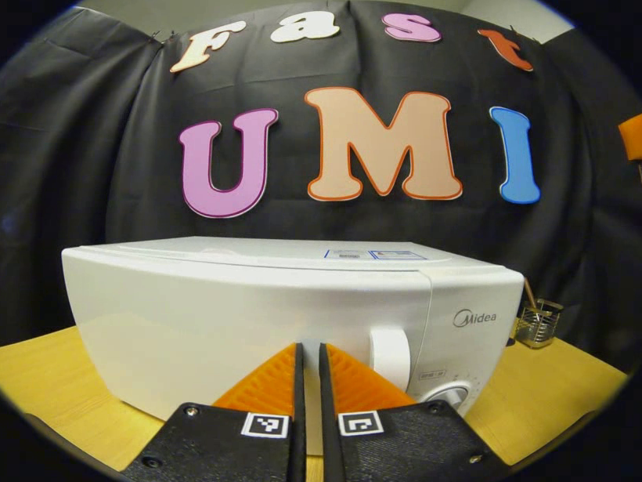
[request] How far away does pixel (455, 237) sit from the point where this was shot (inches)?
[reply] Roughly 19.2 in from the viewpoint.
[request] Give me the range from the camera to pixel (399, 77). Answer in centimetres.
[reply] About 46.2 cm from the camera.
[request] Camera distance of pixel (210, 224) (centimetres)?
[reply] That's 56.5 cm.
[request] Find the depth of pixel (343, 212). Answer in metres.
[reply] Around 0.498 m.
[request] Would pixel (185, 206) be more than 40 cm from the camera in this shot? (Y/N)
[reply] Y
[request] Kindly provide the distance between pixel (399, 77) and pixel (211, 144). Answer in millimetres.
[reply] Just about 509 mm.
